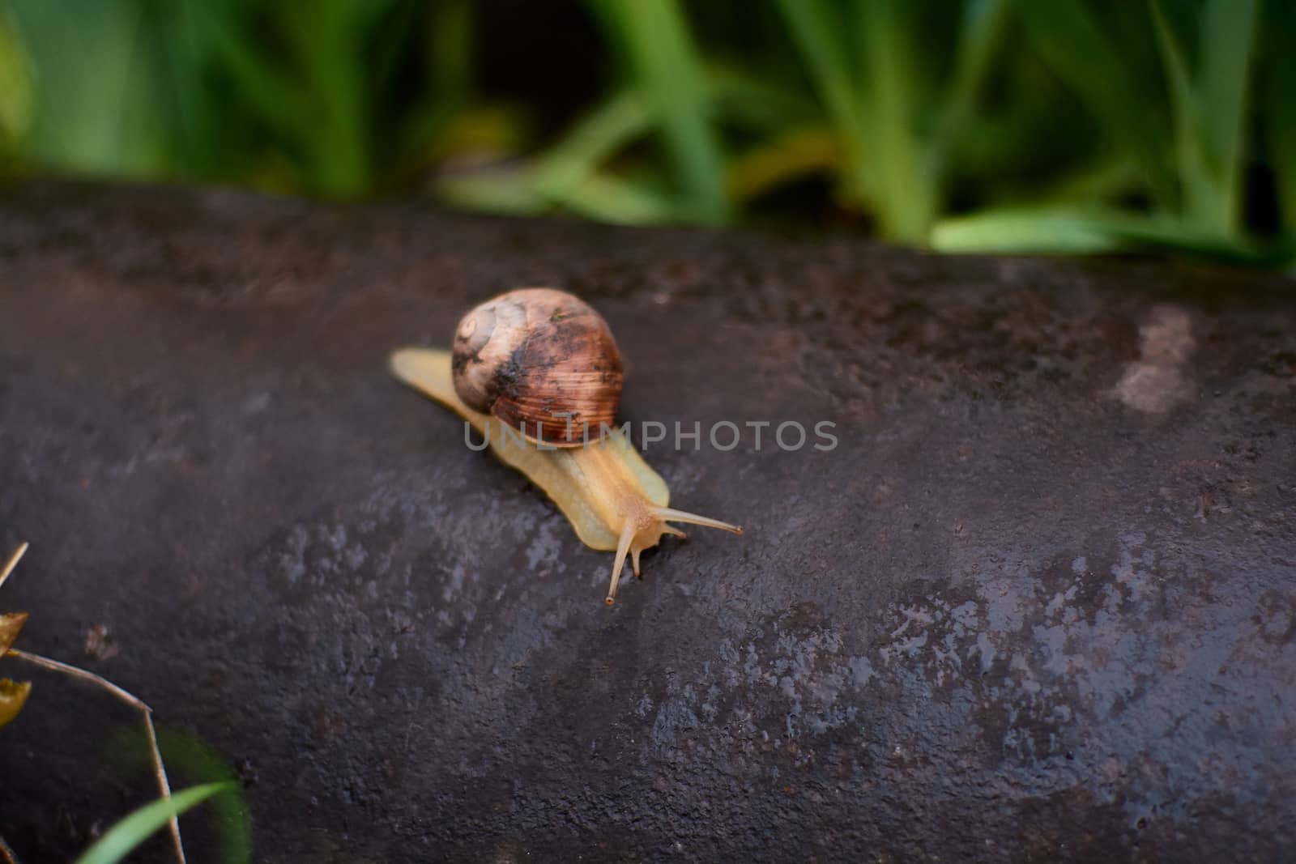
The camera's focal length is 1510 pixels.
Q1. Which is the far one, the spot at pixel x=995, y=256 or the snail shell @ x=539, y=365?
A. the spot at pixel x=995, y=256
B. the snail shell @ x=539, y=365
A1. A

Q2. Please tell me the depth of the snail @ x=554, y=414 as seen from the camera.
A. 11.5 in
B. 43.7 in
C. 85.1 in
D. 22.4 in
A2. A

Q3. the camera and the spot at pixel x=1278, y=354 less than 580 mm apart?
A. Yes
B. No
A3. A

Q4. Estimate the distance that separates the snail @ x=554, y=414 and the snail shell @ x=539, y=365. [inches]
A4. 0.4 in

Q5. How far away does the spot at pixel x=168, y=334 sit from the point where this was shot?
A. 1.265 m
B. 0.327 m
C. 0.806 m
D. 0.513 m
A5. B

